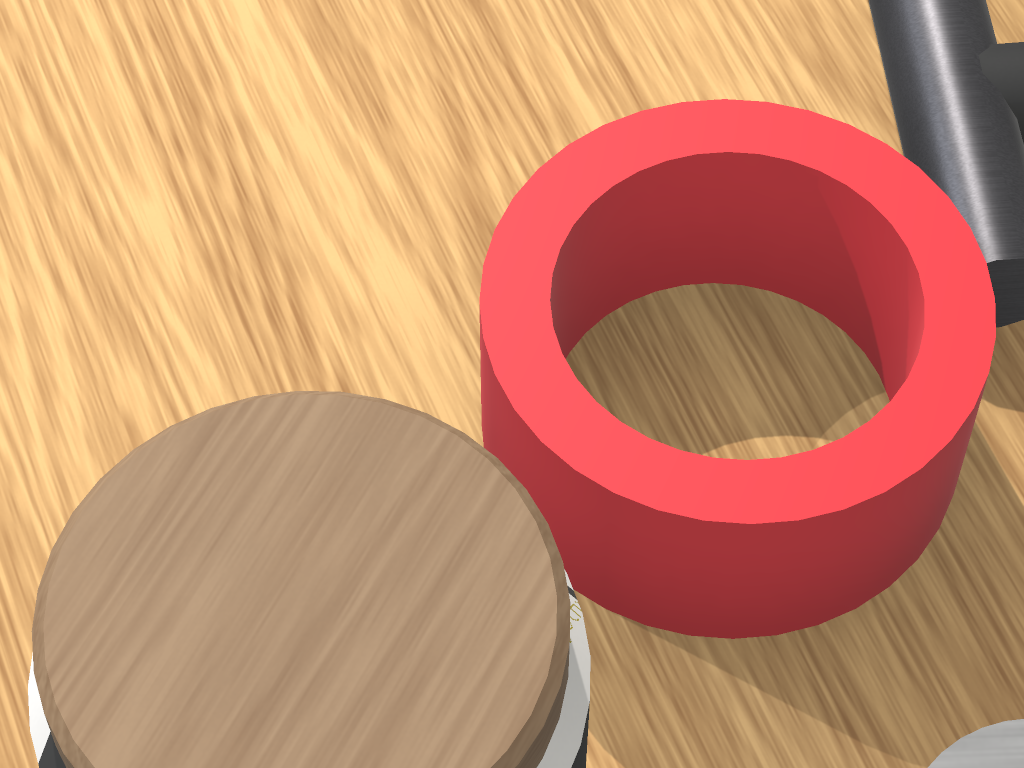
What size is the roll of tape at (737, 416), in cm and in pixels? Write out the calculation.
True span ≈ 11.5 cm
Edges: (737, 100), (737, 638)
Span in the image = 638 - 100 = 538 px
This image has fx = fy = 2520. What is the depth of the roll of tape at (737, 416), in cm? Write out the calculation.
Depth = focal length * true span / span in the image = 2520 * 11.5 / 538 = 53.9 cm
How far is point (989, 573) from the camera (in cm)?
53.2
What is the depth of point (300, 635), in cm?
36.9
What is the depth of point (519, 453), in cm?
50.9
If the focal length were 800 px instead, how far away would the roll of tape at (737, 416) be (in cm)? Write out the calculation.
Depth = focal length * true span / span in the image = 800 * 11.5 / 538 = 17.1 cm
